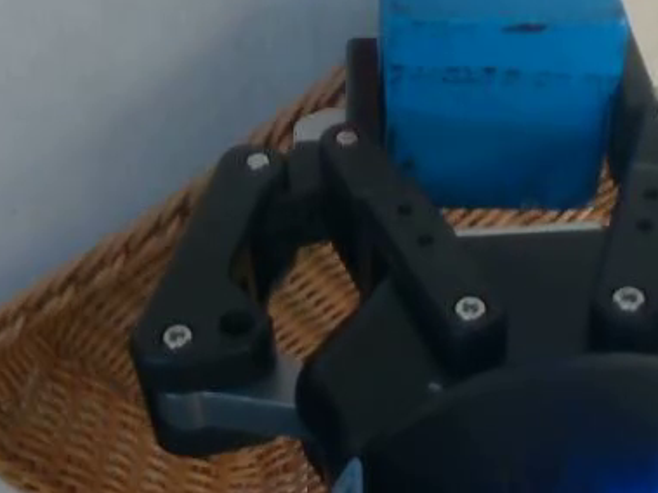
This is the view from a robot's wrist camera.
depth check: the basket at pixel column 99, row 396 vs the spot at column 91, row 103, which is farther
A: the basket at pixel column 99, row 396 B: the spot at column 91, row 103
A
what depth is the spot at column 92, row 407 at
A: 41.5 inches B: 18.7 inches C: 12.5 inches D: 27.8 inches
B
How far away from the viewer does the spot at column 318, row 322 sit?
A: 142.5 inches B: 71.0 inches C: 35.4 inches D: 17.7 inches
D
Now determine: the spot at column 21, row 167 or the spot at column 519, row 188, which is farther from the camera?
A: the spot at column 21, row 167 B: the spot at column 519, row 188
A
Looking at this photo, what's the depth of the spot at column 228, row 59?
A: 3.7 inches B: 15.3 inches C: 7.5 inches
B
